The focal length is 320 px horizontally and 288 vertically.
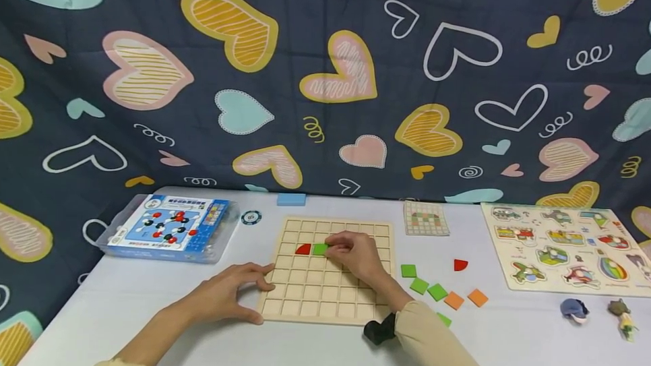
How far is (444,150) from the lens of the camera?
570mm

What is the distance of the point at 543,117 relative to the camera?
485 millimetres

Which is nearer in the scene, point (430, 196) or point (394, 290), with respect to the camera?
point (394, 290)

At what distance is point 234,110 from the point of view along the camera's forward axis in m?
0.56

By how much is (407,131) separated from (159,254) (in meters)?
0.48

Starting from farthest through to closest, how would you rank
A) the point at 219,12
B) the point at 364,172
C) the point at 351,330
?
1. the point at 364,172
2. the point at 351,330
3. the point at 219,12

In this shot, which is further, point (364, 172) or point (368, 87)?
point (364, 172)

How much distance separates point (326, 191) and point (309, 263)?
0.600ft

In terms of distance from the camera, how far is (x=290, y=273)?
56.6 centimetres

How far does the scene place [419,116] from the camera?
0.52m

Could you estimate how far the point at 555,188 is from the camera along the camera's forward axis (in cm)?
62.3

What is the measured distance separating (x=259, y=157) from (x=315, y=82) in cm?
21.2

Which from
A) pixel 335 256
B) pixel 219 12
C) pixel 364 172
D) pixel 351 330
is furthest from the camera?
pixel 364 172

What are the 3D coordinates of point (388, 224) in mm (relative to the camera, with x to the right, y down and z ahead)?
(128, 93, 638)

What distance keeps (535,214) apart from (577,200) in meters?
0.10

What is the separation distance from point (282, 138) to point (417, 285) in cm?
37.7

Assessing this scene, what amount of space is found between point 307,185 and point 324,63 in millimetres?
295

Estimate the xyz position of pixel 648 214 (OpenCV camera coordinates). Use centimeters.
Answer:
(62.7, 7.0, 55.6)

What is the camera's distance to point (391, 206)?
2.217ft

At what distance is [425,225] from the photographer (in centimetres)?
64.1

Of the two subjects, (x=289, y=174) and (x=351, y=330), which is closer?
(x=351, y=330)

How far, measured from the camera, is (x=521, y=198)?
2.158ft

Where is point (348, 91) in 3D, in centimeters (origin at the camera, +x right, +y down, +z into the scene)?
(3.8, -16.3, 50.7)
